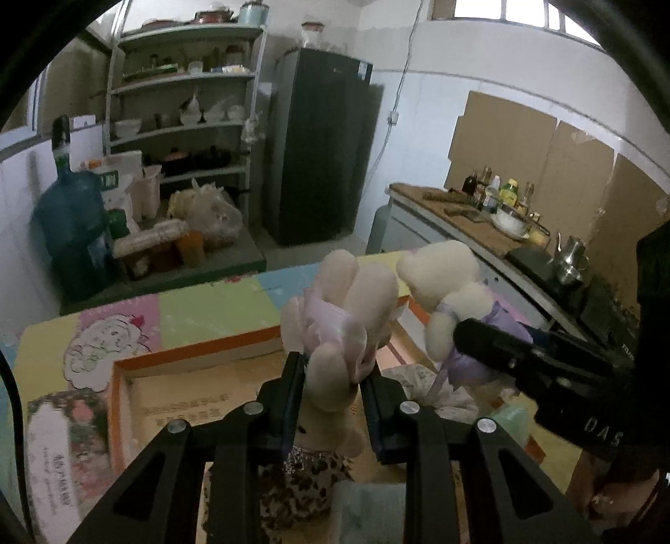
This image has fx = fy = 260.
Input: What is the direct line distance between point (200, 252) and the beige plush rabbit at (339, 327)? Reply in plain English.
Output: Looks like 0.807 m.
Input: How far is the metal shelf rack at (184, 105) from me, looking through this camera? Reply in plain English.
Output: About 1.175 m.
Input: Determine whether the beige plush rabbit at (339, 327) or the dark refrigerator at (323, 142) is closer to the camera. Reply in plain English.
Output: It's the beige plush rabbit.
Input: I need to know which of point (306, 395) and point (200, 252) is farther from the camera. Reply in plain English.
Output: That would be point (200, 252).
Input: Give me the range from the camera to point (124, 206). Reply in plain English.
Output: Point (124, 206) sits about 0.775 m away.
Input: Let me know the depth of point (478, 249). Reply in plain English.
Output: I'd say 0.738 m.
